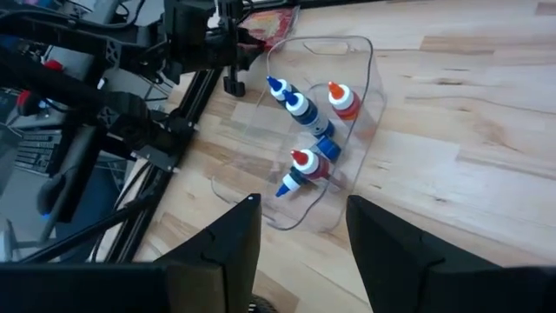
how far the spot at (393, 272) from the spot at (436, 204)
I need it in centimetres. I'd say 31.0 cm.
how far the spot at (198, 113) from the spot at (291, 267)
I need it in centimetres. I'd say 42.2 cm.
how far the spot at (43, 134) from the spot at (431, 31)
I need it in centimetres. I'd say 121.4 cm.
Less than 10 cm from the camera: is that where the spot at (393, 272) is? Yes
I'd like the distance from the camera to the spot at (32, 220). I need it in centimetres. The camera is 85.2 cm from the spot at (32, 220).
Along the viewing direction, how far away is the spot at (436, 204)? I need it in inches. That's 13.2 in.
